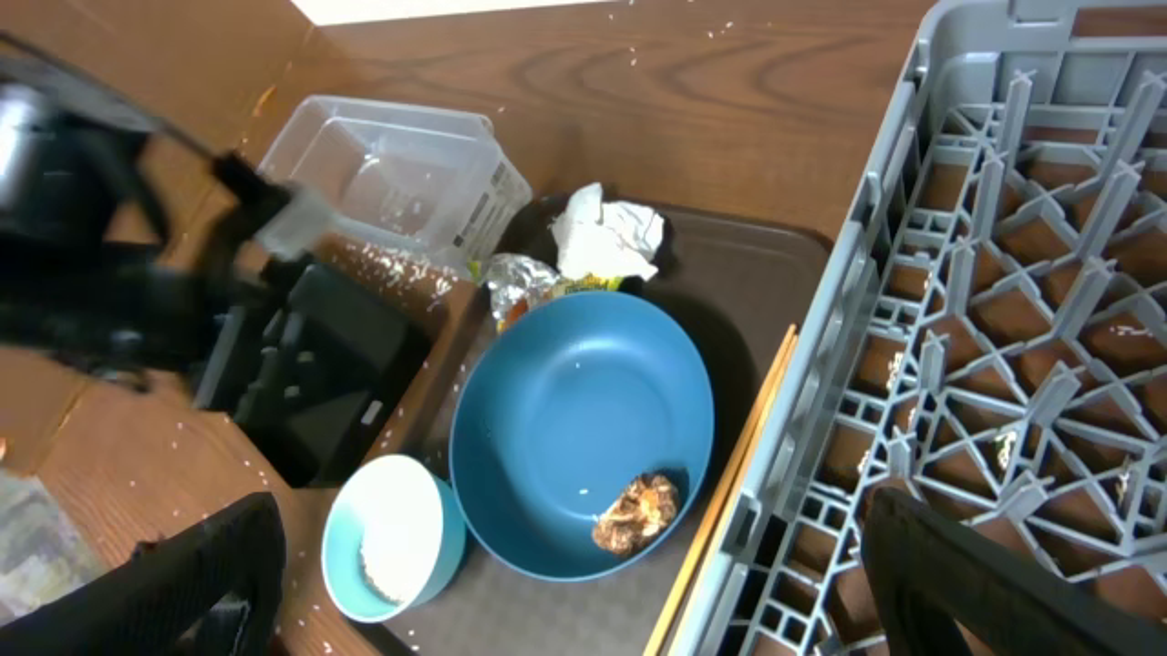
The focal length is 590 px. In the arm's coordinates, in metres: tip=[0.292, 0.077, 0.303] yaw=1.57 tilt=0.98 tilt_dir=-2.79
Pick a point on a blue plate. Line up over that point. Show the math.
Blue plate: pixel (586, 407)
Going straight down, the gripper lands at: (817, 599)
Error right in the picture ≈ -0.150 m
Error up in the picture ≈ 0.137 m
Picture right, in the arm's axes = (cos(yaw), sin(yaw)) = (cos(1.57), sin(1.57)) = (0.001, 1.000)
Picture up, in the arm's axes = (-sin(yaw), cos(yaw)) = (-1.000, 0.001)
Move = error right × picture right + error up × picture up = -0.150 × (0.001, 1.000) + 0.137 × (-1.000, 0.001) = (-0.137, -0.150) m
New position = tip + move = (0.292, 0.077) + (-0.137, -0.150) = (0.155, -0.073) m
Distance to move = √((-0.137)² + (-0.150)²) = 0.203 m
Lined up before the move (within 0.02 m)? 0.203 ≥ 0.02, so no
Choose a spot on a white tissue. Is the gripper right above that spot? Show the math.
White tissue: pixel (609, 234)
Going straight down, the gripper lands at: (817, 599)
Error right in the picture ≈ -0.115 m
Error up in the picture ≈ 0.272 m
Picture right, in the arm's axes = (cos(yaw), sin(yaw)) = (cos(1.57), sin(1.57)) = (0.001, 1.000)
Picture up, in the arm's axes = (-sin(yaw), cos(yaw)) = (-1.000, 0.001)
Move = error right × picture right + error up × picture up = -0.115 × (0.001, 1.000) + 0.272 × (-1.000, 0.001) = (-0.272, -0.115) m
New position = tip + move = (0.292, 0.077) + (-0.272, -0.115) = (0.020, -0.038) m
Distance to move = √((-0.272)² + (-0.115)²) = 0.295 m
Lined up (within 0.02 m)? 0.295 ≥ 0.02, so no
